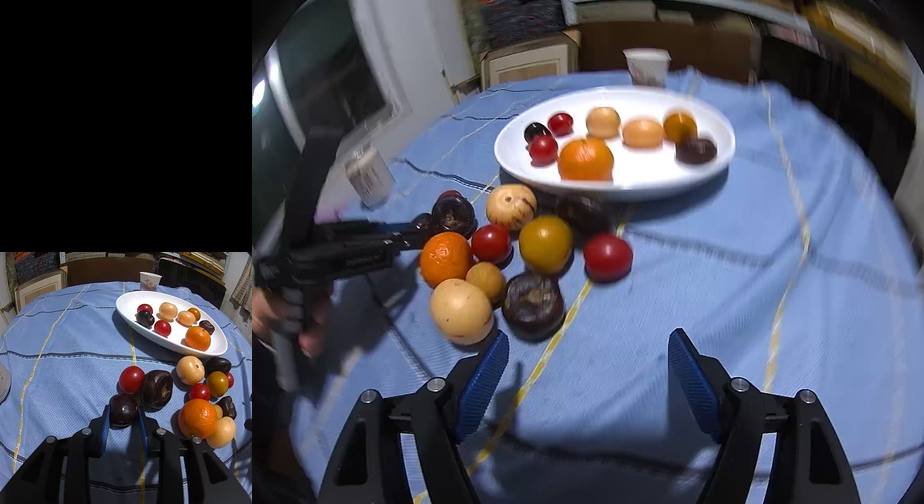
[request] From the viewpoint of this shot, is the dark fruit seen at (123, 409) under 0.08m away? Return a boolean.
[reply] false
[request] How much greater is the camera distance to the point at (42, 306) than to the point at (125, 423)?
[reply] 0.155m
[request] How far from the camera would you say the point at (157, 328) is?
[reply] 0.176m
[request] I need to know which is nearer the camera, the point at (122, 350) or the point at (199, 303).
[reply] the point at (122, 350)
